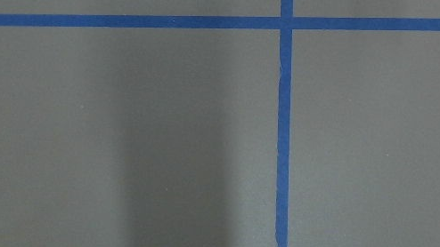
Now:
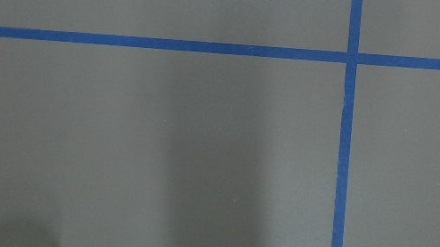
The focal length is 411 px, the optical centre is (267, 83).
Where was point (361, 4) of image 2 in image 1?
out of view
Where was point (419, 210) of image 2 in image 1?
[368, 184]
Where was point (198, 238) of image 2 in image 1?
[130, 232]
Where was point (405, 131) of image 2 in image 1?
[349, 100]
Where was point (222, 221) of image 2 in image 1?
[155, 212]
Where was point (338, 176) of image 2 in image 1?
[279, 154]
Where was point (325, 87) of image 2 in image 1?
[258, 57]
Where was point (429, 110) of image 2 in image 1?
[374, 76]
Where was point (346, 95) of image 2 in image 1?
[281, 65]
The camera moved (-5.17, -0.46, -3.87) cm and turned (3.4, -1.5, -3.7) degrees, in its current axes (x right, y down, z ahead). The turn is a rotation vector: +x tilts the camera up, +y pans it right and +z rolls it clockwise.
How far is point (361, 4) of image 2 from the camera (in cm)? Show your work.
Same point in image 1: out of view, so can't triangulate
Depth by eye ≈ 38.1 cm
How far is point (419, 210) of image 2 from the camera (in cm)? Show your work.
Same point in image 1: (368, 184)
Lens distortion: small
With the camera's turn undone = (368, 184) rotated by (-3.4, 1.5, 3.7) degrees = (374, 218)
Shift in x = 374 - 419 = -45 px
Pixels from centre = 374 - 267 = 107 px
Depth = (focal length · move right - pixels from centre · move ahead) / shift = (411 · (-5.17) - 107 · (-3.87)) / (-45) = (-2124.87 - (-414.09)) / (-45) = -1710.78 / (-45) = 38.0 cm
